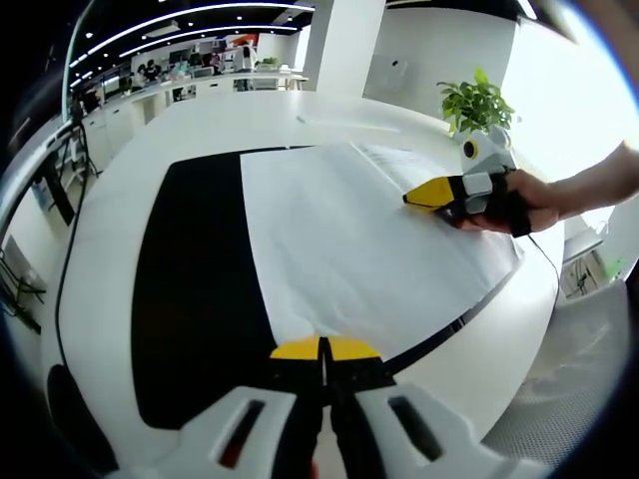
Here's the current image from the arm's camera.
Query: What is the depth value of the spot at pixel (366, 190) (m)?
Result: 0.240 meters
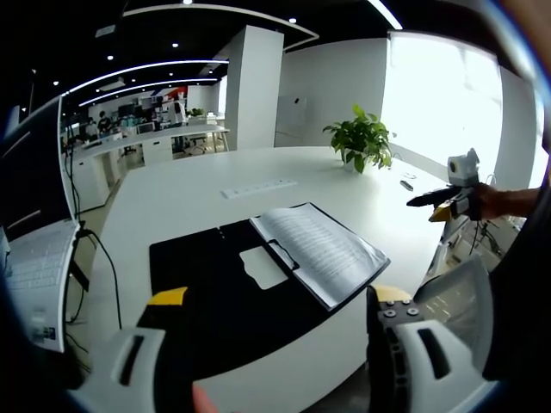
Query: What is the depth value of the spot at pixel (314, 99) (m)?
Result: 2.828 meters
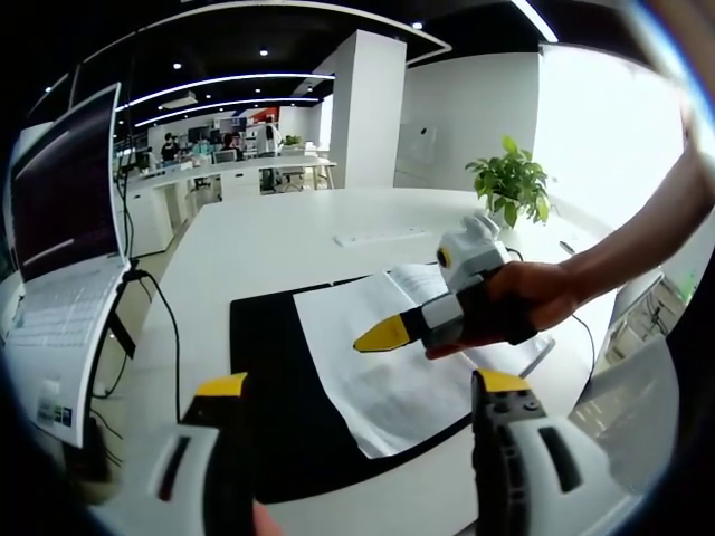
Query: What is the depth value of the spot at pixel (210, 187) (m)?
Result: 4.210 meters
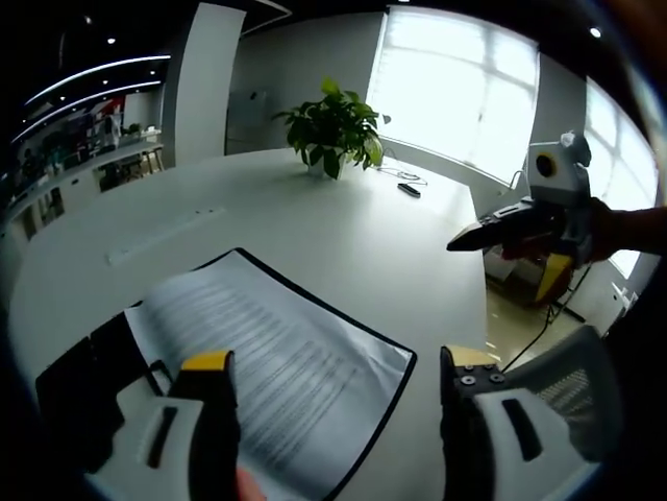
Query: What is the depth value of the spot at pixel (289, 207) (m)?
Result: 0.517 meters
